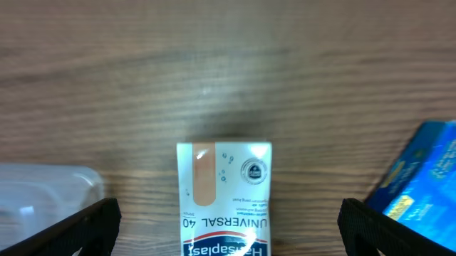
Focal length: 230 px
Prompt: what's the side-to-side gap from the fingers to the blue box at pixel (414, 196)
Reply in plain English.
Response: The lateral shift required before the jaws line up with the blue box at pixel (414, 196) is 16.4 centimetres to the right.

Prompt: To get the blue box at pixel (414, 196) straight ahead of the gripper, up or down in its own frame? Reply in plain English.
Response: To aim directly at the blue box at pixel (414, 196), the end effector must shift, in its own frame, down.

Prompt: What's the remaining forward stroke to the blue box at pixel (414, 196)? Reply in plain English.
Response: The axial distance from the jaws to the blue box at pixel (414, 196) is 8.6 centimetres.

